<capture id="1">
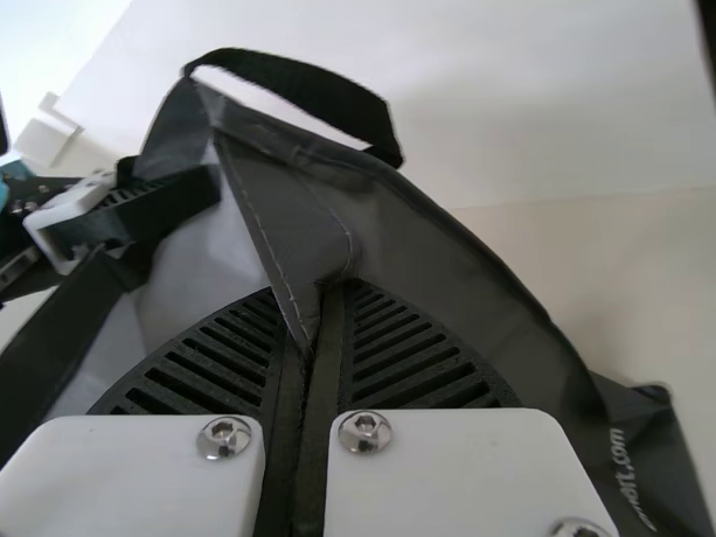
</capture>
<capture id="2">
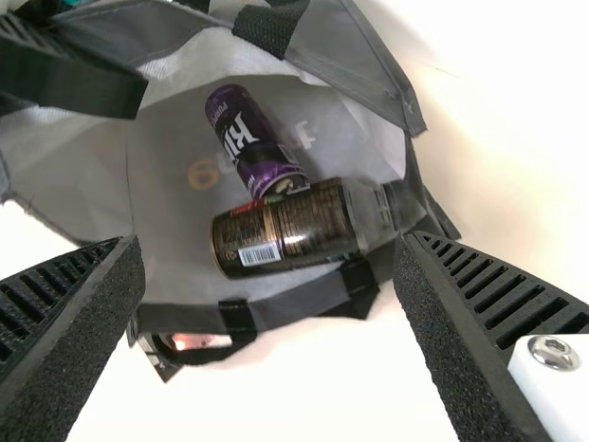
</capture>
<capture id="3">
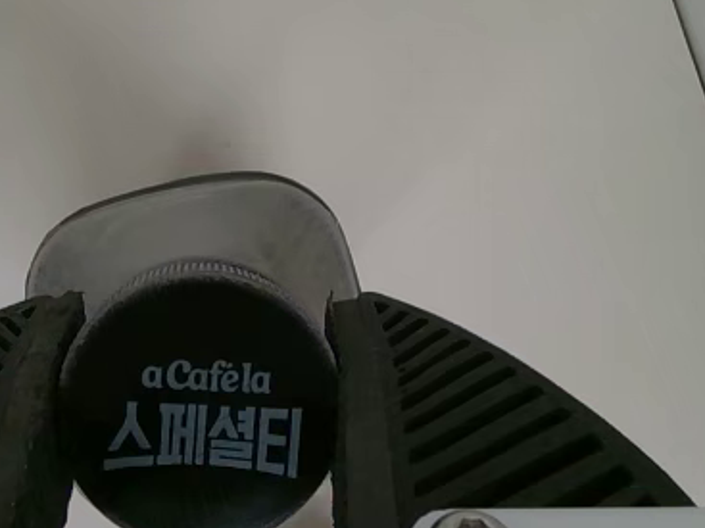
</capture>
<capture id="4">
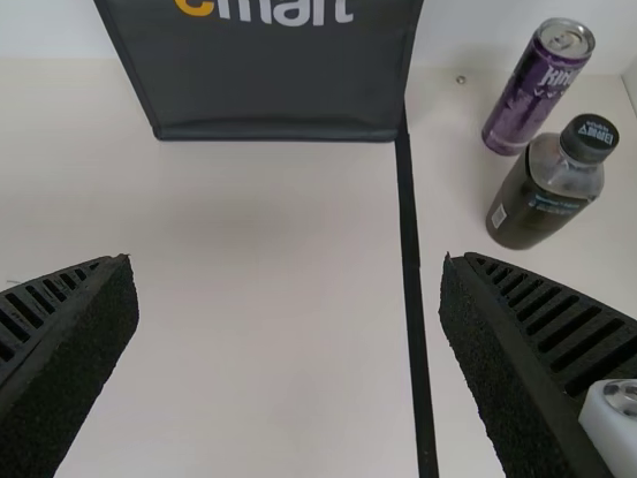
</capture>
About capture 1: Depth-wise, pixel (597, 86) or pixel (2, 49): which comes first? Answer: pixel (597, 86)
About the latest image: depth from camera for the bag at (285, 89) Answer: 46.7 cm
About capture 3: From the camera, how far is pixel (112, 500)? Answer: 9.5 cm
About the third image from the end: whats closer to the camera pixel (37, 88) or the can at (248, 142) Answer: pixel (37, 88)
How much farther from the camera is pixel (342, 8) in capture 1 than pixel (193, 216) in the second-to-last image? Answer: 22.6 cm
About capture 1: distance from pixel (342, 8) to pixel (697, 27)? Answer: 23.8 cm
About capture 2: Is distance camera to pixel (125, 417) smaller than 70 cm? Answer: yes
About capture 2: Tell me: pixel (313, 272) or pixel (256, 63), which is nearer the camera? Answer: pixel (256, 63)
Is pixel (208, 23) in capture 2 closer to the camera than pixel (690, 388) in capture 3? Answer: yes
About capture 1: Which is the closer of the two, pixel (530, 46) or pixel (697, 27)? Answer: pixel (697, 27)
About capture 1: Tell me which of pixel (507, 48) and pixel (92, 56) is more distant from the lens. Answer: pixel (92, 56)
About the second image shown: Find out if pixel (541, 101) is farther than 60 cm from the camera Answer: no
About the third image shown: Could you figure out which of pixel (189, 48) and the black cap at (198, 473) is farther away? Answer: pixel (189, 48)
